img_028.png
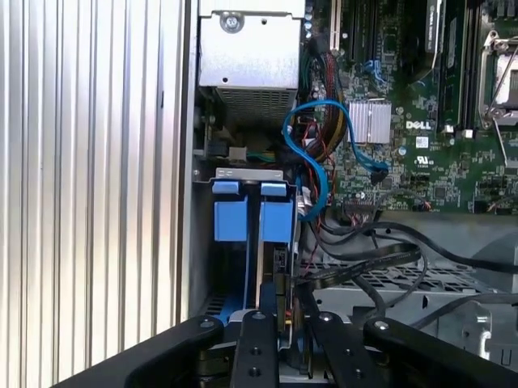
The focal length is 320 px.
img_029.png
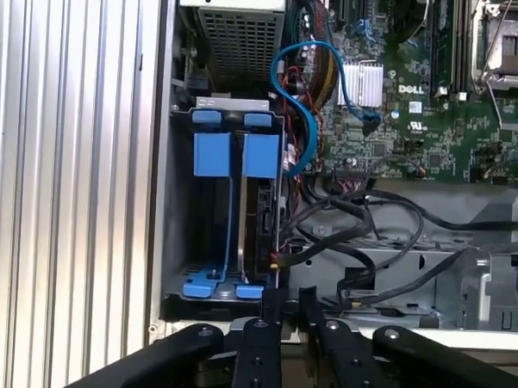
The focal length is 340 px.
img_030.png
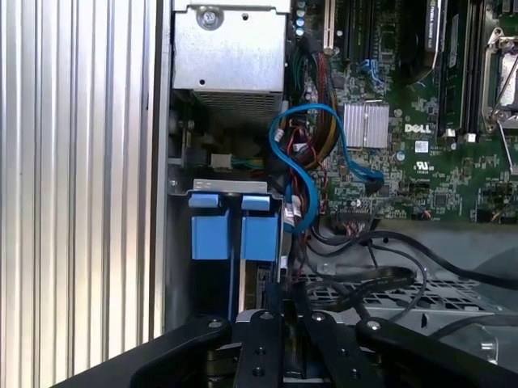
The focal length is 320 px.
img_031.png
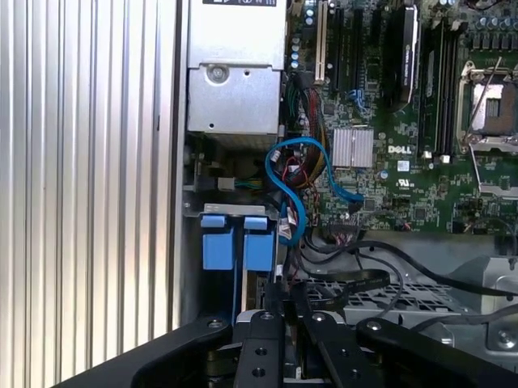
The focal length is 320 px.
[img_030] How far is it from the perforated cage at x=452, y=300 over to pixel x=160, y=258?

246 mm

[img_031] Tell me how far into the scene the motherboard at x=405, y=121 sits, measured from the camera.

358 mm

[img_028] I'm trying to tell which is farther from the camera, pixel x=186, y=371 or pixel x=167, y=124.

pixel x=167, y=124

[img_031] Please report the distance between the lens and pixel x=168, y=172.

386 mm

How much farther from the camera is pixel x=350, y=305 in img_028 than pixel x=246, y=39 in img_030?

93 mm

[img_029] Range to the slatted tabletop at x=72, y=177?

354 mm

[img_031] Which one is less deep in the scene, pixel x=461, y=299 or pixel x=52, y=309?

pixel x=461, y=299

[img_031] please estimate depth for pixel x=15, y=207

387 mm

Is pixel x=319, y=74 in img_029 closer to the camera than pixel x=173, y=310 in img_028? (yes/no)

yes

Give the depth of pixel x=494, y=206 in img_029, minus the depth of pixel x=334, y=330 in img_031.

187 mm

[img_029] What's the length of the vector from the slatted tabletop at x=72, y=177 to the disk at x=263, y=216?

245 mm

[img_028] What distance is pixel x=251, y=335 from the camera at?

95 mm

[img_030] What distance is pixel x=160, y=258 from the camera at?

182 mm

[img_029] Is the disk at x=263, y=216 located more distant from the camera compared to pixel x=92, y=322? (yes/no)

no

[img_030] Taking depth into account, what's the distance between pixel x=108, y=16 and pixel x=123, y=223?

225 mm

